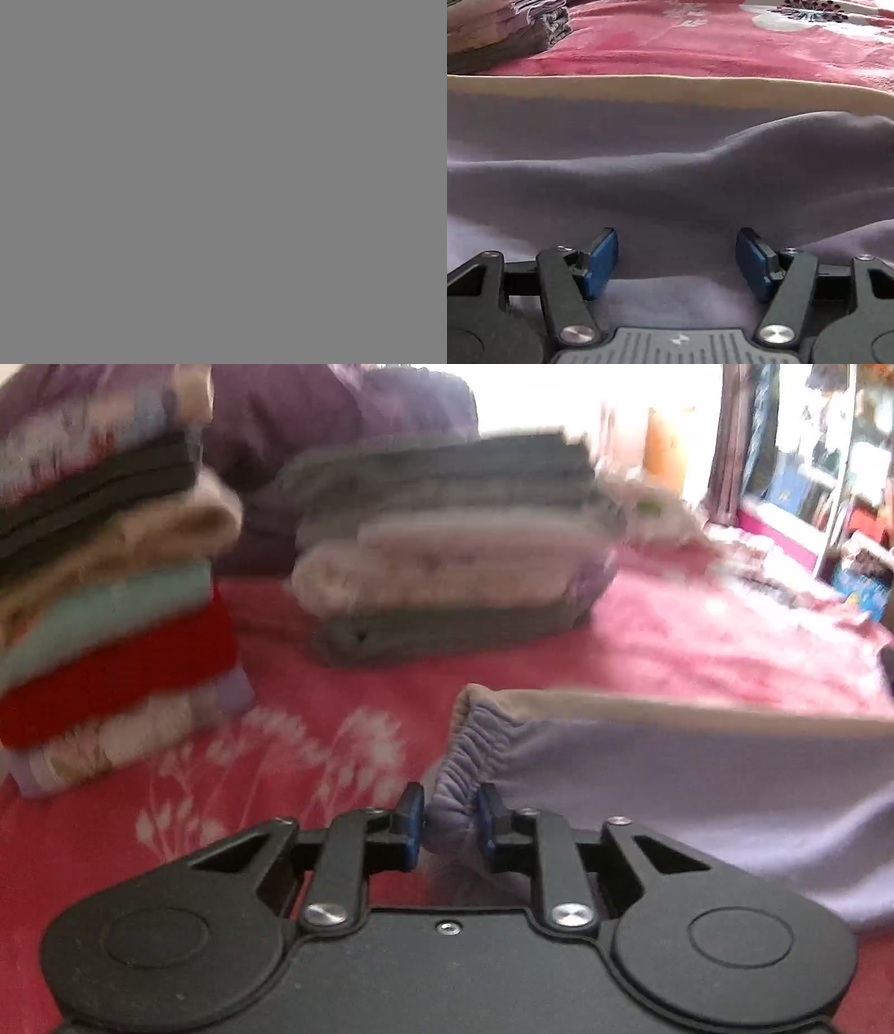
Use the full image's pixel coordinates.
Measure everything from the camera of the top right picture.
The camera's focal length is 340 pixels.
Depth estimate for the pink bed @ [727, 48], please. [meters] Around 0.326 meters.
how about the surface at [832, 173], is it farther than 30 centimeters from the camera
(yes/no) No.
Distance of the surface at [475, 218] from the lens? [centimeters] Around 15.1 centimeters.
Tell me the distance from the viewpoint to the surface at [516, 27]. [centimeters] Around 38.0 centimeters.
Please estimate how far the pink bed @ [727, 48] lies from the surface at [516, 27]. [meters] Around 0.277 meters.
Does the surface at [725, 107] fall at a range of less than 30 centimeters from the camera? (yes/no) Yes.
